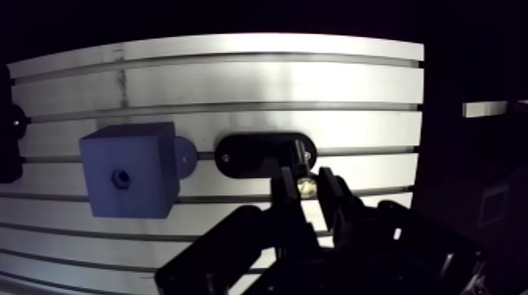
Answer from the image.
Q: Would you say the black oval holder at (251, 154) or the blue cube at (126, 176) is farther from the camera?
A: That's the black oval holder.
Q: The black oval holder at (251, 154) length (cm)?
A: around 10.4 cm
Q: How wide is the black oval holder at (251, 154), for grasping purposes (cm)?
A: Something like 4.5 cm.
